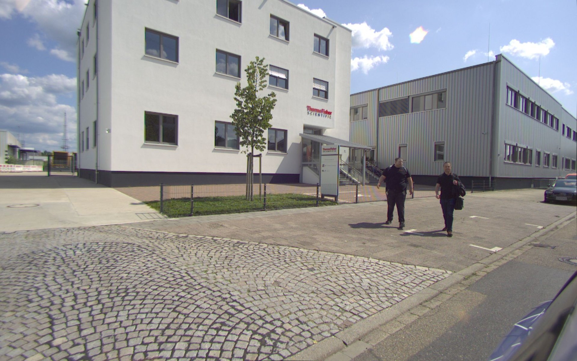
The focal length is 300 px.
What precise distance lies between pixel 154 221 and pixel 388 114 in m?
30.0

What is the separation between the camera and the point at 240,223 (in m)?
7.59

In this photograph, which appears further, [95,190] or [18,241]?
[95,190]

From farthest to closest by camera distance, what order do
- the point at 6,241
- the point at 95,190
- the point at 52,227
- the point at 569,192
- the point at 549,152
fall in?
the point at 549,152 > the point at 569,192 > the point at 95,190 > the point at 52,227 > the point at 6,241

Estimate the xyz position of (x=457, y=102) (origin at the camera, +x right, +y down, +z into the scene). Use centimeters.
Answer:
(1572, -652, 2714)

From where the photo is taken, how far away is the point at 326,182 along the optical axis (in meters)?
13.3

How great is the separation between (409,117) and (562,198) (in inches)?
626

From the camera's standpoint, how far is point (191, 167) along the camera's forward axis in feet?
60.2

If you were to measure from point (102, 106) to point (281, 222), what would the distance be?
50.5 ft

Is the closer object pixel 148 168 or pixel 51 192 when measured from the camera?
pixel 51 192

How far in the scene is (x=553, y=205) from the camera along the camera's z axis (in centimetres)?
1500

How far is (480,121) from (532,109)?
10.4 metres

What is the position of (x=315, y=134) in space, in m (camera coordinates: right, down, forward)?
(2.59, -3.37, 24.66)

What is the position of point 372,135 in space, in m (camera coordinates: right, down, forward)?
(10.08, -4.54, 34.20)

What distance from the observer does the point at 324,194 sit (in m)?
13.4

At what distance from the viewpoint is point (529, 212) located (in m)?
12.0

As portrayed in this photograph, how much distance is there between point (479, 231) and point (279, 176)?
15.9m

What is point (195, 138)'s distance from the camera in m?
18.5

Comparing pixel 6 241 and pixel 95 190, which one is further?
pixel 95 190

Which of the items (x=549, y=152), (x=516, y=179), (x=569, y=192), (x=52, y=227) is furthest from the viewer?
(x=549, y=152)

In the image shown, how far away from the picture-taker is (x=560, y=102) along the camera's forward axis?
39.1 meters

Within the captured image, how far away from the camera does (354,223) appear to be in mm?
8317

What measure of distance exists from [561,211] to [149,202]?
55.8 ft
